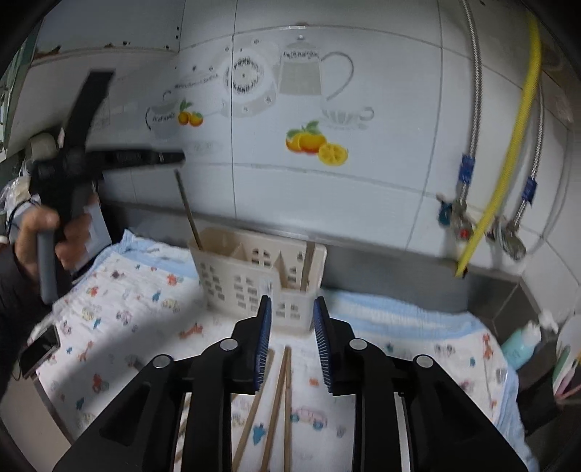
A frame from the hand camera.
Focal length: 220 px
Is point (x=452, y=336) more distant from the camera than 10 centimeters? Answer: yes
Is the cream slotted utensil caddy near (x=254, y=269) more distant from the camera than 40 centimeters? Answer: no
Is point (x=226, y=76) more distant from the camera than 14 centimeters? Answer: yes
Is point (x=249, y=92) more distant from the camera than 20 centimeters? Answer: yes
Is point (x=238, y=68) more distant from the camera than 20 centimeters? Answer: yes
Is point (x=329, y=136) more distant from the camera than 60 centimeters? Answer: no
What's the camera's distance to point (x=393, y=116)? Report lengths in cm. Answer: ~25.9 centimeters
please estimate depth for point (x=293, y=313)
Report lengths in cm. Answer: ~31.3 centimeters
